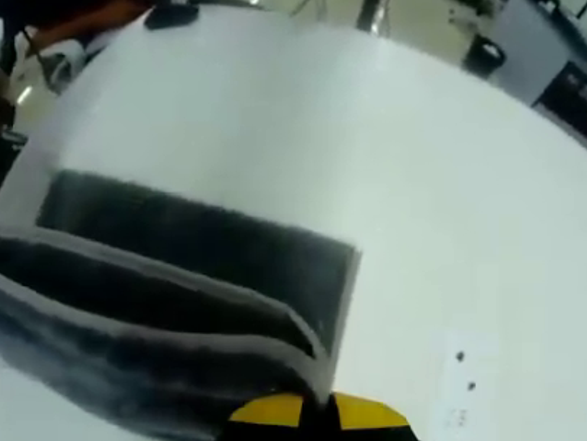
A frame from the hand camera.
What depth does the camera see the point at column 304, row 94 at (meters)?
About 0.353 m.
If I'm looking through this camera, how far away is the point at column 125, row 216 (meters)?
About 0.259 m.
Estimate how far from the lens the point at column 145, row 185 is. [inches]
About 11.0 in.
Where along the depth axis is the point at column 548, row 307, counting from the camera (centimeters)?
About 26.4 cm.
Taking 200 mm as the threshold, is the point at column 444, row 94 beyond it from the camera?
Yes.
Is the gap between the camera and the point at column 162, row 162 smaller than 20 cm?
No.
